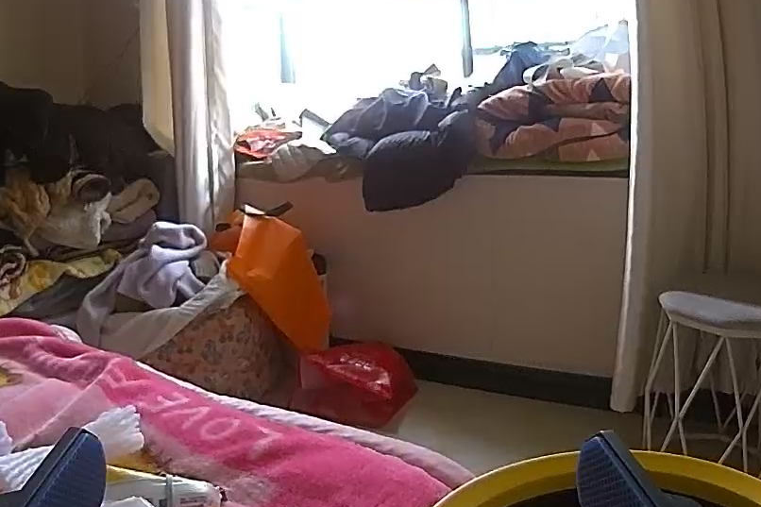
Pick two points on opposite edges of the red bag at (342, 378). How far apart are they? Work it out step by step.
Actual size ≈ 34.4 cm
Endpoints: (300, 369), (413, 394)
Size in the image = √((413 - 300)² + (394 - 369)²) = 116 px
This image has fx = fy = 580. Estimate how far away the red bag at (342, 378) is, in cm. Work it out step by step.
Depth = focal length · actual size / size in the image = 580 · 34.4 / 116 = 172.0 cm
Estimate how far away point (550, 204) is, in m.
1.467
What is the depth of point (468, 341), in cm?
170.8
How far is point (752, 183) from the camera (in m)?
1.077
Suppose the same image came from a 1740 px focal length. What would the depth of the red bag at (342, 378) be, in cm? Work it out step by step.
Depth = focal length · actual size / size in the image = 1740 · 34.4 / 116 = 516.0 cm
